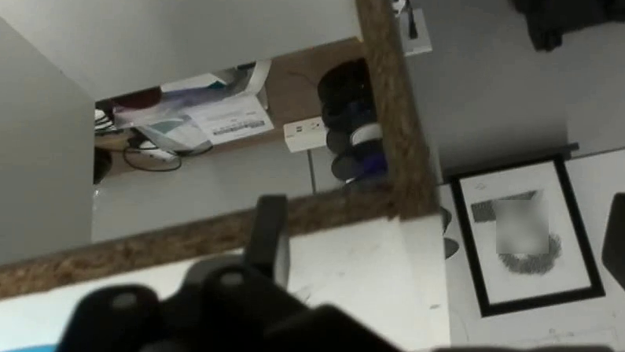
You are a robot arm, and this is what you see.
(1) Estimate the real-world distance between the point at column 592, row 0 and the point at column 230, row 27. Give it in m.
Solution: 1.38 metres
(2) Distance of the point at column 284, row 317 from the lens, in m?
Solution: 0.10 metres
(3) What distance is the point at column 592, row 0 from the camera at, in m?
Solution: 1.57 metres
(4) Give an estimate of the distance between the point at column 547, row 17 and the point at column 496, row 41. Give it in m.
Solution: 0.23 metres
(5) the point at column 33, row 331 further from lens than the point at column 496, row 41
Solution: no
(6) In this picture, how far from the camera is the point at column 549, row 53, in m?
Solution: 1.78 metres
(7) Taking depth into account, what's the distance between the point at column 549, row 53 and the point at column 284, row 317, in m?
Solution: 1.89 metres
